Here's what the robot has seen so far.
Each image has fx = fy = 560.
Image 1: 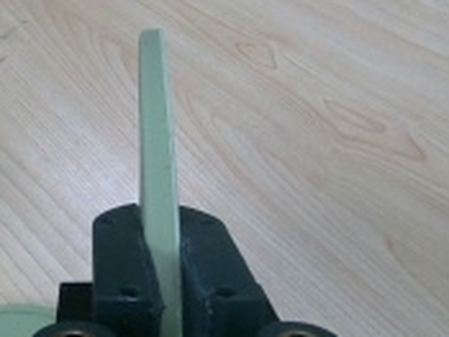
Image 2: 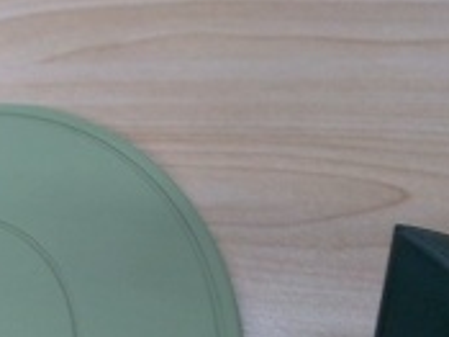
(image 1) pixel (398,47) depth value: 356mm
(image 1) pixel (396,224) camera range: 291mm
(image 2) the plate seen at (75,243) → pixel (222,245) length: 38mm
